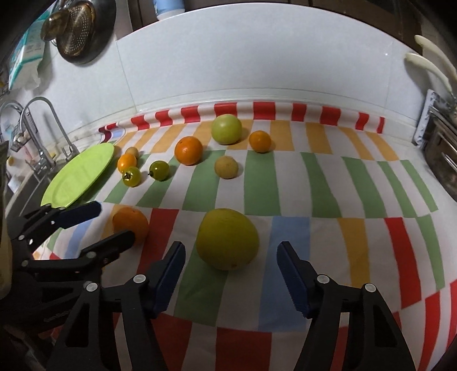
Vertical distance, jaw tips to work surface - 2.6 centimeters
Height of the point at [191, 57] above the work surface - 13.9 centimeters
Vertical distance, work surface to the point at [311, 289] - 6.6 centimeters
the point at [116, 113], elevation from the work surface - 5.7 centimeters
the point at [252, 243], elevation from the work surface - 3.3 centimeters
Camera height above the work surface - 14.7 centimeters
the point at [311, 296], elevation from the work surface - 6.7 centimeters
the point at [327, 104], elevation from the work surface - 4.1 centimeters
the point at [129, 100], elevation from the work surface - 7.9 centimeters
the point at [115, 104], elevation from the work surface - 8.3 centimeters
